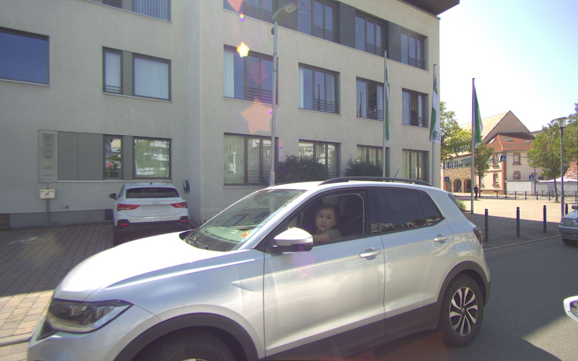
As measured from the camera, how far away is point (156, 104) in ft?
40.6

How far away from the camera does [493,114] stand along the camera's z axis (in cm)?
6015

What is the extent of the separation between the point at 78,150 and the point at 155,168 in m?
2.76

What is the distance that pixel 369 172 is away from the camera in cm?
1253

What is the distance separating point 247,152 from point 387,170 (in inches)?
309

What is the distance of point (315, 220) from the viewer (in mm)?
3589

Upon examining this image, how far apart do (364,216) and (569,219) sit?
849cm

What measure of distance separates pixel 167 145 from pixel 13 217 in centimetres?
562

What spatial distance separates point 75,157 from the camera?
36.0 feet

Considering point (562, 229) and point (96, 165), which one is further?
point (96, 165)

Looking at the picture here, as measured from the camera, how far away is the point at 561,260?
605 cm

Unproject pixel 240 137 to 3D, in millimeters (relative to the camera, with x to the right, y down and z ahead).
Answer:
(-2061, -1773, 12038)

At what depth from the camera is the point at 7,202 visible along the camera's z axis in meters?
10.0

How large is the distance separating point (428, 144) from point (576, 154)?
41.2 feet

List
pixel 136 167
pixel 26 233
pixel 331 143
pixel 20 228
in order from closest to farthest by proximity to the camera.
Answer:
pixel 26 233 < pixel 20 228 < pixel 136 167 < pixel 331 143

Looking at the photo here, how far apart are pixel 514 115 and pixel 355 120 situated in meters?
60.3

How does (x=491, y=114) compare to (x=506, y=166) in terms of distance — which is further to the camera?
(x=491, y=114)

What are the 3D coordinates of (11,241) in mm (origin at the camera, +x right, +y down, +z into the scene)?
(-7083, 1430, 7499)

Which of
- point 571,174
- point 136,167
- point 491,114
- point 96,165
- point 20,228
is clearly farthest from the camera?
point 491,114

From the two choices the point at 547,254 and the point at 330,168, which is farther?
the point at 330,168

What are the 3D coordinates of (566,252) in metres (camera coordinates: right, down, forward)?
(6.16, 1.51, 6.62)

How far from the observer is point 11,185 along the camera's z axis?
1009 cm

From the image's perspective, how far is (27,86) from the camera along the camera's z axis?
10266 mm
